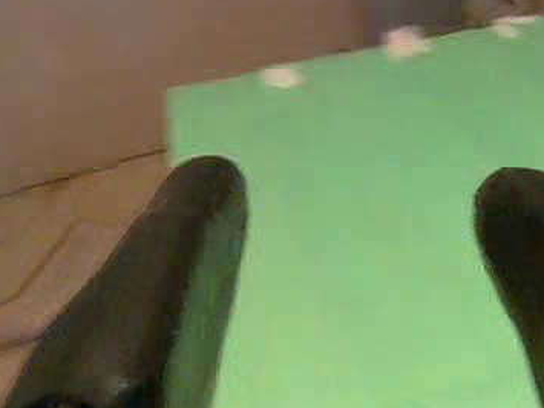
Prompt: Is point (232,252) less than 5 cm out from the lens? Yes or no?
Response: no

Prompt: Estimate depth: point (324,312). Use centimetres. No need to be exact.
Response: 38

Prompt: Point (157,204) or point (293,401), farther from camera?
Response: point (293,401)

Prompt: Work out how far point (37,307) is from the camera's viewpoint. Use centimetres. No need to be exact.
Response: 102

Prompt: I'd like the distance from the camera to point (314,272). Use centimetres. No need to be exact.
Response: 41

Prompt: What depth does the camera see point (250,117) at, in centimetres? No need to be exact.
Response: 56

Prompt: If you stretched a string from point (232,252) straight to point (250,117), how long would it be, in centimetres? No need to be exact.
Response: 47

